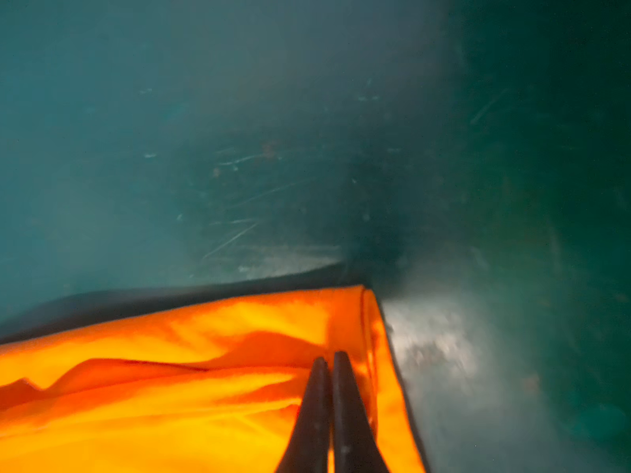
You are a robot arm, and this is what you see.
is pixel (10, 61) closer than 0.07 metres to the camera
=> no
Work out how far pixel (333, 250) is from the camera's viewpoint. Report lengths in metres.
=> 0.104 metres
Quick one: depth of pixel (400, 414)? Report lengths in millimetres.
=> 108 millimetres
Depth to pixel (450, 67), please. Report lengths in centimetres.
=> 8.2 centimetres
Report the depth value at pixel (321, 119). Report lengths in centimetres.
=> 9.3 centimetres
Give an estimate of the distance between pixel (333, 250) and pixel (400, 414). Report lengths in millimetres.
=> 68 millimetres
